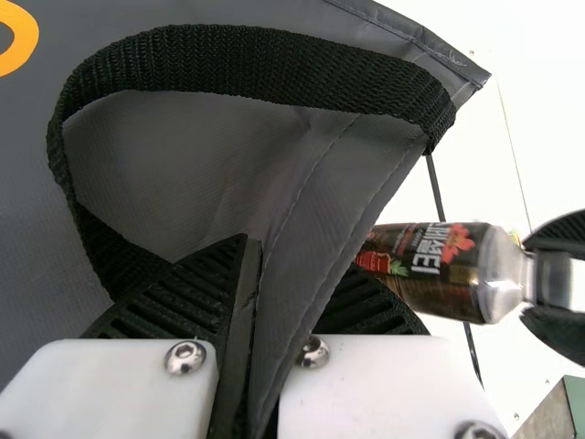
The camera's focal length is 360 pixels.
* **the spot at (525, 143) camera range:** 72.1 centimeters.
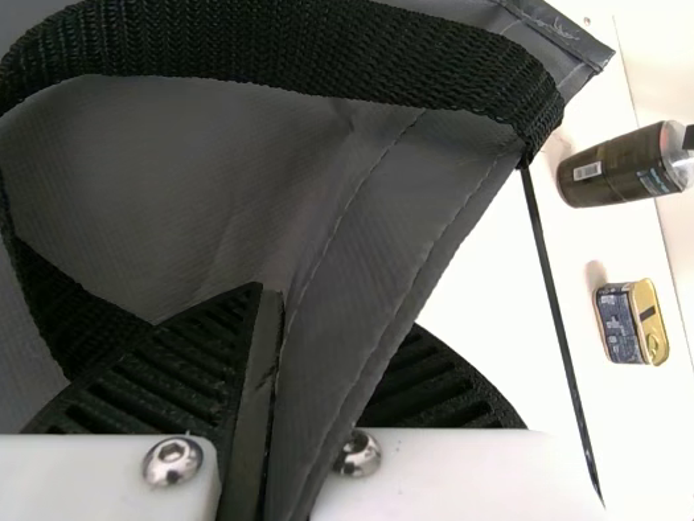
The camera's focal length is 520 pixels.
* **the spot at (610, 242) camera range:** 65.8 centimeters.
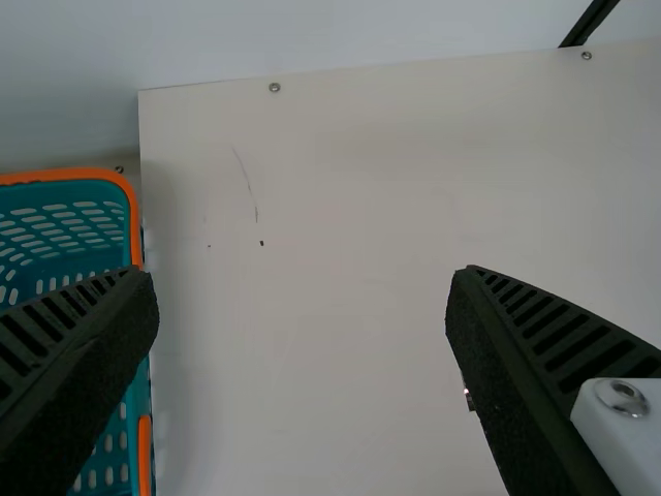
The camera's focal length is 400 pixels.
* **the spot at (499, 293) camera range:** 9.8 centimeters.
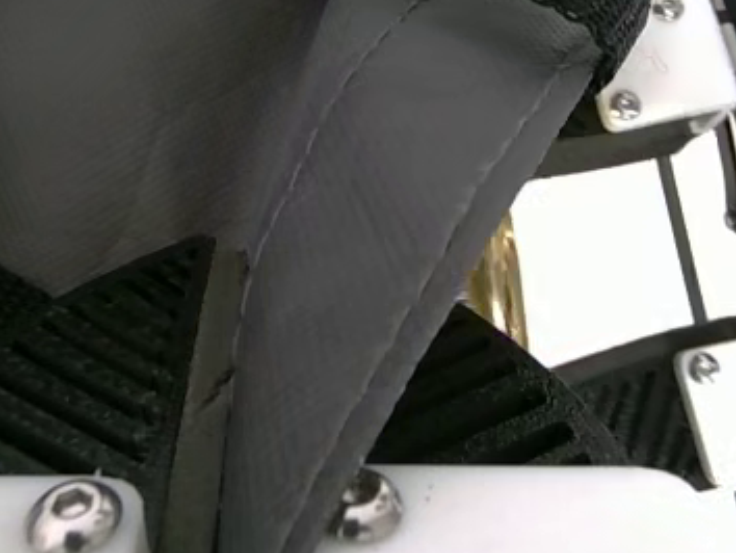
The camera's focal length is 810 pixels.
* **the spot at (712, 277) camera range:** 58.9 centimeters.
